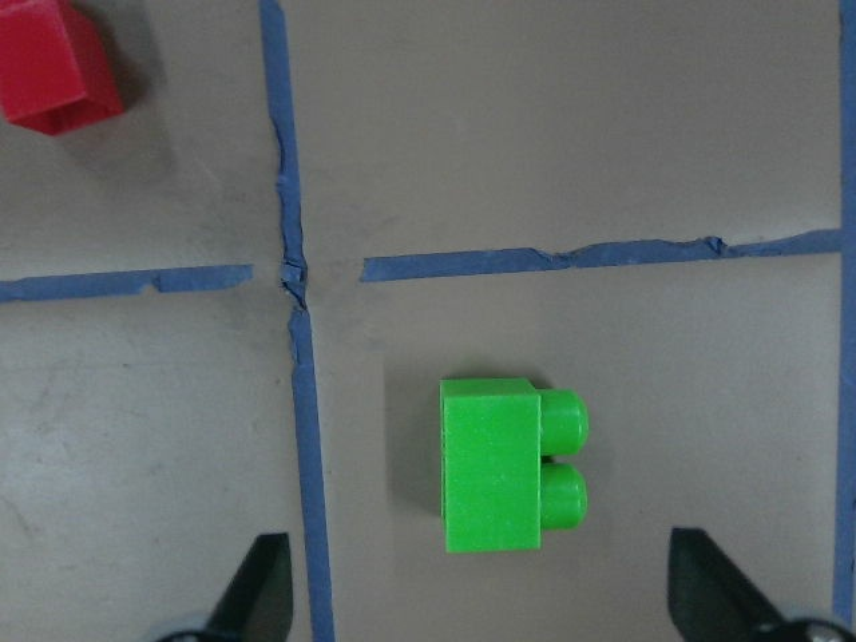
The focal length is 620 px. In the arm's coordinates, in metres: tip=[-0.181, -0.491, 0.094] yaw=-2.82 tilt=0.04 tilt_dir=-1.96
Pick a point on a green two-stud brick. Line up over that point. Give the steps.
Green two-stud brick: pixel (495, 463)
Where the gripper would land: (457, 454)
Offset right in the image: about 0.015 m
Offset up in the image: about -0.004 m
Image right, in the arm's axes = (cos(yaw), sin(yaw)) = (cos(-2.82), sin(-2.82)) = (-0.949, -0.316)
Image up, in the arm's axes = (-sin(yaw), cos(yaw)) = (0.316, -0.949)
Move = offset right * image right + offset up * image up = 0.015 * (-0.949, -0.316) + (-0.004) * (0.316, -0.949) = (-0.015, -0.001) m
New position = tip + move = (-0.181, -0.491) + (-0.015, -0.001) = (-0.196, -0.492) m
Length of the move = sqrt((-0.015)^2 + (-0.001)^2) = 0.015 m
Lined up to begin with (within 0.02 m)? 0.015 < 0.02, so yes
